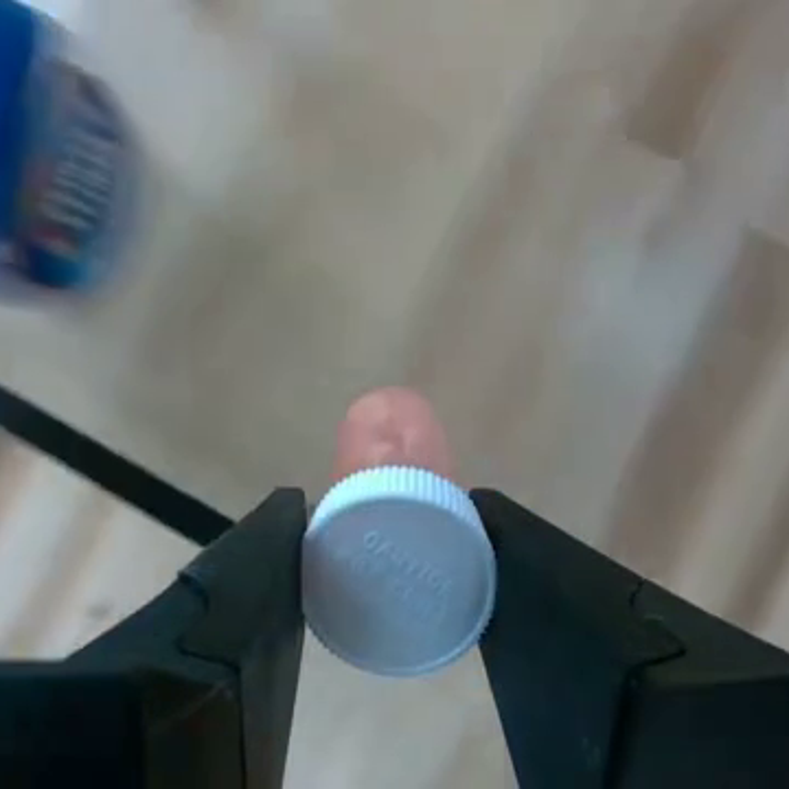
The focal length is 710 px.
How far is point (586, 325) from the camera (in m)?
0.366
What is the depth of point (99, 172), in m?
0.194
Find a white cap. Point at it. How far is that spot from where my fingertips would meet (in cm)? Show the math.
Where the fingertips would meet: at (399, 525), depth ~ 11.0 cm
White cap: at (395, 575), depth ~ 9.2 cm
Forward = object depth - fingertip depth = 9.2 - 11.0 = -1.8 cm
Right of the fingertips ~ -0.2 cm
Down from the fingertips ~ 0.3 cm
Total distance = sqrt(forward**2 + right**2 + down**2) = sqrt((-1.8)**2 + (-0.2)**2 + 0.3**2) = 1.8 cm
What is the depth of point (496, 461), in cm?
36.3
